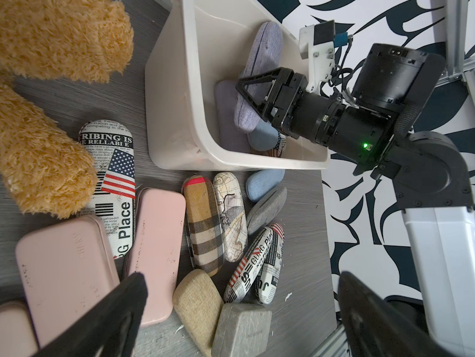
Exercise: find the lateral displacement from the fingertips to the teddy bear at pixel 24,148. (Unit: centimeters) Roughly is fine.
left by 19
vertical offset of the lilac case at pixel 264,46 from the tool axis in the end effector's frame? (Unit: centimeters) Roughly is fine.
up by 11
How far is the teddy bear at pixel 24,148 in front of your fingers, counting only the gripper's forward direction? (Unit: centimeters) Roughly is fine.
10
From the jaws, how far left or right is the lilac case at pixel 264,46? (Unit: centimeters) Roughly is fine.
right by 4
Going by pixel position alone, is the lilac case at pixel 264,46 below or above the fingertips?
above
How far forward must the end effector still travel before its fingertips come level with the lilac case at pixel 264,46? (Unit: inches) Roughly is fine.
11
